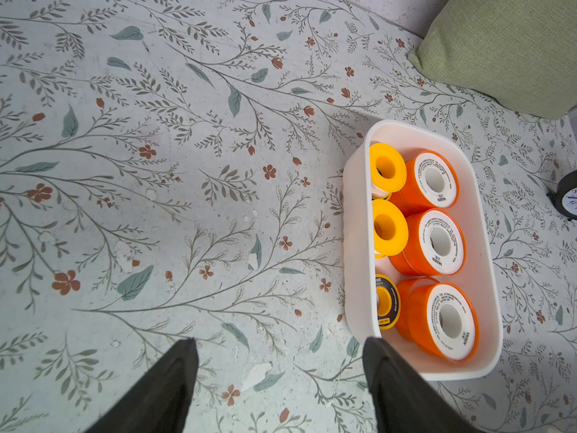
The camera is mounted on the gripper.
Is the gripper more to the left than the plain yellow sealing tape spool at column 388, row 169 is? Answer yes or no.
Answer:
yes
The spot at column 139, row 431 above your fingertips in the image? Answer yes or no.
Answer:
no
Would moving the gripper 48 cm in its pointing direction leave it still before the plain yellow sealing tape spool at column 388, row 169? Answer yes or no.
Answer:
no
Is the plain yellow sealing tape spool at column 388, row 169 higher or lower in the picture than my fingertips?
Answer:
higher
